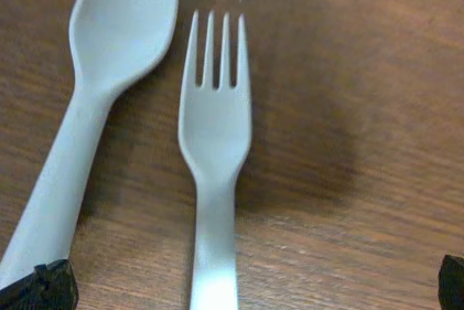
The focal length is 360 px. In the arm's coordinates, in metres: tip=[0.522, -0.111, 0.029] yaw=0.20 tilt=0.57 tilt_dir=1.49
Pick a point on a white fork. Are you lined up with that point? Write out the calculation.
White fork: pixel (215, 107)
Spot straight below the gripper: (233, 261)
Gap right in the picture: about -0.007 m
Gap up in the picture: about 0.052 m
Picture right, in the arm's axes = (cos(yaw), sin(yaw)) = (cos(0.20), sin(0.20)) = (0.980, 0.199)
Picture up, in the arm's axes = (-sin(yaw), cos(yaw)) = (-0.199, 0.980)
Move = gap right * picture right + gap up * picture up = -0.007 * (0.980, 0.199) + 0.052 * (-0.199, 0.980) = (-0.017, 0.050) m
Goal = tip + move = (0.522, -0.111) + (-0.017, 0.050) = (0.505, -0.061) m
Length of the move = sqrt((-0.017)^2 + 0.050^2) = 0.053 m
Lined up (within 0.02 m)? 0.053 >= 0.02, so no
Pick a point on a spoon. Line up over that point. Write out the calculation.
Spoon: pixel (125, 11)
Spot straight below the gripper: (233, 261)
Gap right in the picture: about -0.039 m
Gap up in the picture: about 0.084 m
Picture right, in the arm's axes = (cos(yaw), sin(yaw)) = (cos(0.20), sin(0.20)) = (0.980, 0.199)
Picture up, in the arm's axes = (-sin(yaw), cos(yaw)) = (-0.199, 0.980)
Move = gap right * picture right + gap up * picture up = -0.039 * (0.980, 0.199) + 0.084 * (-0.199, 0.980) = (-0.055, 0.075) m
Goal = tip + move = (0.522, -0.111) + (-0.055, 0.075) = (0.467, -0.036) m
Length of the move = sqrt((-0.055)^2 + 0.075^2) = 0.093 m
Lined up already (within 0.02 m)? 0.093 >= 0.02, so no
